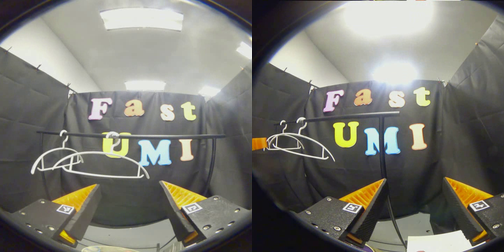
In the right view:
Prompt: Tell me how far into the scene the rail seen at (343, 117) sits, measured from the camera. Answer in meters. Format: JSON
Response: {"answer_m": 0.389}

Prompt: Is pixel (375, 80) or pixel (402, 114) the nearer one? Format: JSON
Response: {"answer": "pixel (402, 114)"}

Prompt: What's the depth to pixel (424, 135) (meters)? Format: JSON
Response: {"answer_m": 1.098}

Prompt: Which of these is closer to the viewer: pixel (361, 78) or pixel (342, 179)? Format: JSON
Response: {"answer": "pixel (342, 179)"}

